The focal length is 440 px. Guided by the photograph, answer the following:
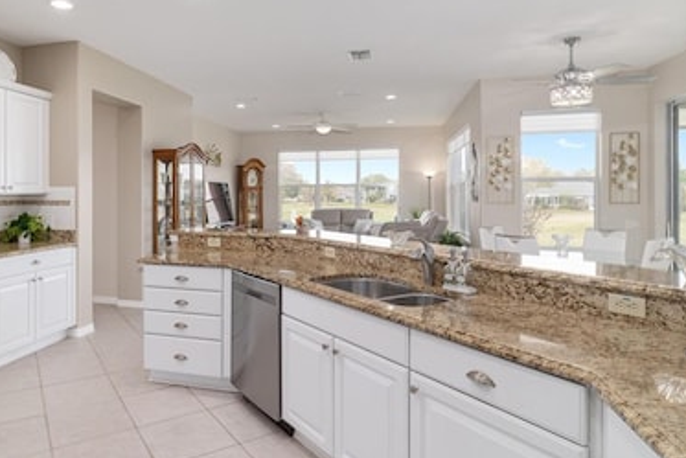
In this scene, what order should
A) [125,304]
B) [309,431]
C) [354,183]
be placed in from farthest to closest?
1. [354,183]
2. [125,304]
3. [309,431]

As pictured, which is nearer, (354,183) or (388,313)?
(388,313)

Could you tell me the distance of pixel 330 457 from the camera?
2209 mm

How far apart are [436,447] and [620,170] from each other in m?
5.40

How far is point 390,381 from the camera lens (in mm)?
1837

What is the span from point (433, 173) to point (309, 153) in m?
2.79

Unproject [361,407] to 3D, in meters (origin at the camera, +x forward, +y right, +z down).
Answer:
(1.99, 0.05, 0.74)

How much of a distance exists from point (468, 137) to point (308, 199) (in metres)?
4.63

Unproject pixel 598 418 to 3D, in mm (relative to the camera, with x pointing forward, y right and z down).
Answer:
(1312, 630, 474)

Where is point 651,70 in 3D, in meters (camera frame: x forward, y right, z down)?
(5.57, 3.43, -1.85)

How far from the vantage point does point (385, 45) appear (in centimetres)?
418

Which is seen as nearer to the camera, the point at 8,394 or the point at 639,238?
the point at 8,394

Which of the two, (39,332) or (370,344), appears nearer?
(370,344)

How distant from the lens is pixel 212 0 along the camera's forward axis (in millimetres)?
2953

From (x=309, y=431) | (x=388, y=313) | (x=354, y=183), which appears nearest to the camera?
(x=388, y=313)

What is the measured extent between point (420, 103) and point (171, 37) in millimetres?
4512

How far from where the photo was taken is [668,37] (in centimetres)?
441

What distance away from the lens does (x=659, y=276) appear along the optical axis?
1954 millimetres

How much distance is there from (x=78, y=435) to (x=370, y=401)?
169 cm

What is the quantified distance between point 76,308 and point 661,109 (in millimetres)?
6593

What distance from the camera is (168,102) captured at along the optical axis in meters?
5.32

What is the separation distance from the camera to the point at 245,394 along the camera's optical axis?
9.27ft

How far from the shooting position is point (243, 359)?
9.16 feet
